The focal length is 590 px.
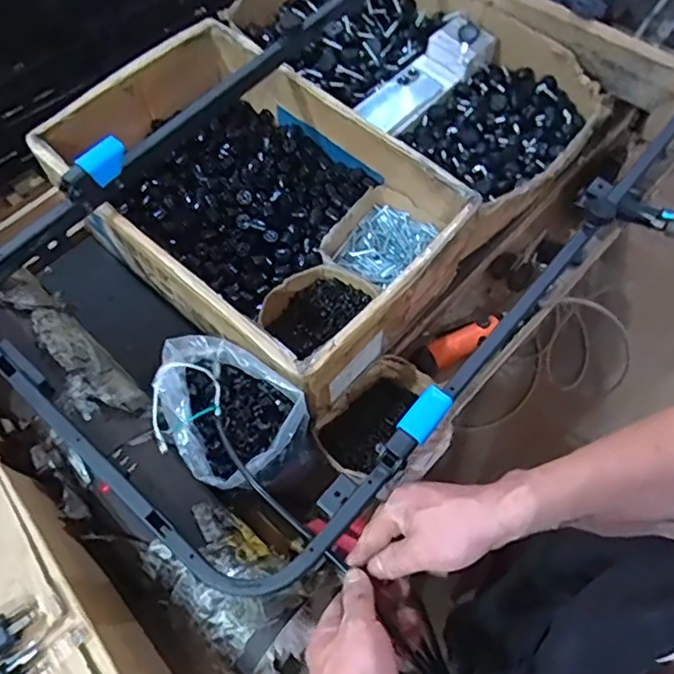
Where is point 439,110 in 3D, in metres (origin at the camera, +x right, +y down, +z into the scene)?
(0.170, -0.376, 0.985)

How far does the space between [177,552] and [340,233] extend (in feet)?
1.654

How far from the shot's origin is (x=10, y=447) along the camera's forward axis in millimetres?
612

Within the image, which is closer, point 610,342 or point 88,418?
point 88,418

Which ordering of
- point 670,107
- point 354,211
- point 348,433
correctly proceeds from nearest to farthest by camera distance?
1. point 348,433
2. point 354,211
3. point 670,107

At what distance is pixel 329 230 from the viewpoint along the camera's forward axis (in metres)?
0.892

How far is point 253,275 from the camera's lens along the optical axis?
86.3 cm

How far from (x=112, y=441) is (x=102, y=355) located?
0.111 metres

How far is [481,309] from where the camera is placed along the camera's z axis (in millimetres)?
919

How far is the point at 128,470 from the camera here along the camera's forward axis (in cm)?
57.9

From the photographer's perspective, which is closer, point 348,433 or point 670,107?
point 348,433

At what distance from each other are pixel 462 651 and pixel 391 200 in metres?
0.619

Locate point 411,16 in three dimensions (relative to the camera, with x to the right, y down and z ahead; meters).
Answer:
(0.136, -0.586, 1.088)

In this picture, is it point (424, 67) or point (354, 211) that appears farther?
point (424, 67)

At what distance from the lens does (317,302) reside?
841 millimetres

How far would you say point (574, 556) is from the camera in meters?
0.625

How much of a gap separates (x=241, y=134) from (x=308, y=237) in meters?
0.227

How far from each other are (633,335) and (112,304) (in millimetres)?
1347

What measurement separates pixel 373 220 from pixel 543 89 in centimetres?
37.9

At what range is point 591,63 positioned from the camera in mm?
1004

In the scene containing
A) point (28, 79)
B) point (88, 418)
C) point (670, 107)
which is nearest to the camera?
point (88, 418)

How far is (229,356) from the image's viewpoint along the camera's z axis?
0.688 m

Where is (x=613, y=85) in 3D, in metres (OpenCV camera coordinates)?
(0.472, -0.430, 1.016)
